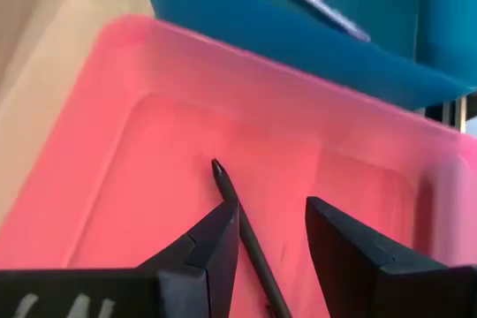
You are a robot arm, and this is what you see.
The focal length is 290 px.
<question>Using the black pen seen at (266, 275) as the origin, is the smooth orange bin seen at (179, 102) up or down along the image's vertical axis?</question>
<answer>up</answer>
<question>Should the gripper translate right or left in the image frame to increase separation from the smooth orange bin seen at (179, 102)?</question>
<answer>right</answer>
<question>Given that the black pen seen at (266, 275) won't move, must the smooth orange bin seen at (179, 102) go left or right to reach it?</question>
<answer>right</answer>
